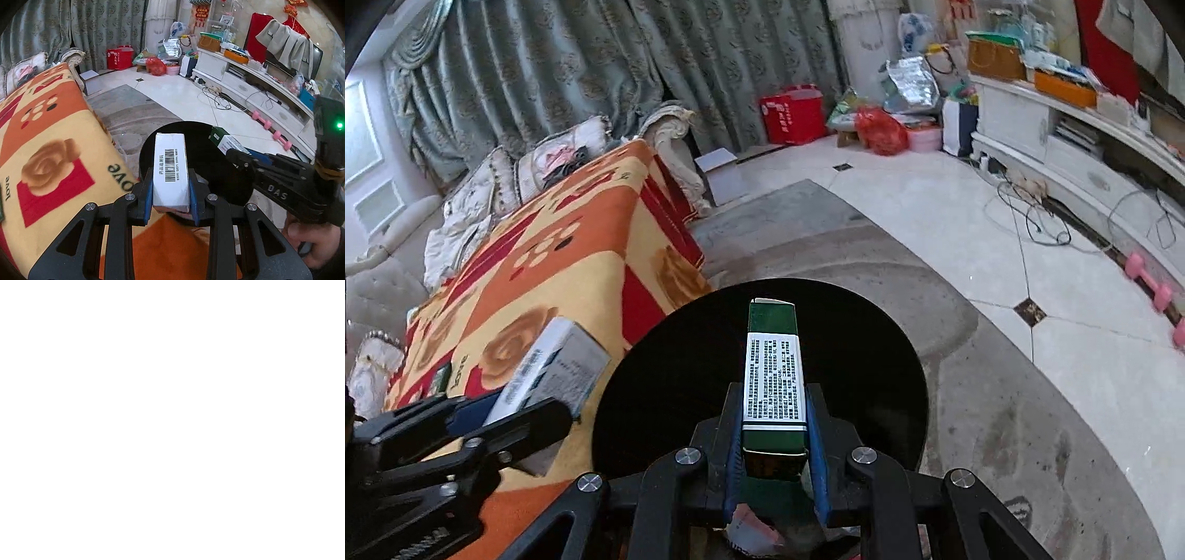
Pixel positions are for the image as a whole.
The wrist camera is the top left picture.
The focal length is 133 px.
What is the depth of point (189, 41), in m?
1.477
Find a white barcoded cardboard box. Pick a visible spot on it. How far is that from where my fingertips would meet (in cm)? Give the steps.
Where the fingertips would meet: pixel (170, 175), depth ≈ 13.1 cm
White barcoded cardboard box: pixel (170, 168), depth ≈ 10.9 cm
Ahead = object depth - fingertip depth = 10.9 - 13.1 = -2.2 cm
Right of the fingertips ≈ 0.0 cm
Down from the fingertips ≈ -1.2 cm
Straight-line distance = √(ahead² + right² + down²) = √((-2.2)² + 0.0² + (-1.2)²) = 2.5 cm
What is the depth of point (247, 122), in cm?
116.3
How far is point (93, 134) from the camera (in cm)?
20.4
